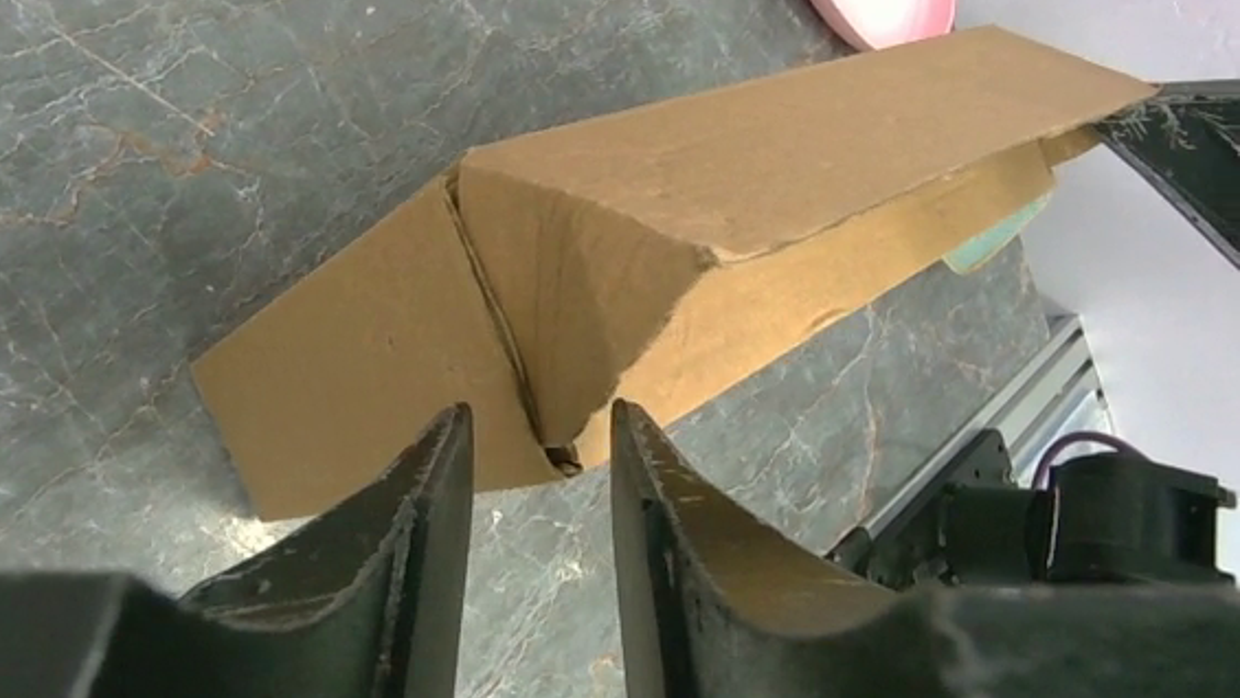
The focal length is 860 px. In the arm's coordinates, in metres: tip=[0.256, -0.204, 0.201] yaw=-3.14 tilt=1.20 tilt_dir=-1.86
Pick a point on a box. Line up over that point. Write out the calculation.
Box: pixel (641, 253)
Spot straight below the gripper: (247, 462)
Offset right in the image: about 0.001 m
Offset up in the image: about 0.024 m
Image right, in the arm's axes = (cos(yaw), sin(yaw)) = (cos(-3.14), sin(-3.14)) = (-1.000, -0.002)
Image up, in the arm's axes = (-sin(yaw), cos(yaw)) = (0.002, -1.000)
Move = offset right * image right + offset up * image up = 0.001 * (-1.000, -0.002) + 0.024 * (0.002, -1.000) = (-0.001, -0.024) m
Target = tip + move = (0.256, -0.204) + (-0.001, -0.024) = (0.255, -0.228) m
Distance to move = sqrt((-0.001)^2 + (-0.024)^2) = 0.024 m
Lined up already (within 0.02 m)? 0.024 >= 0.02, so no
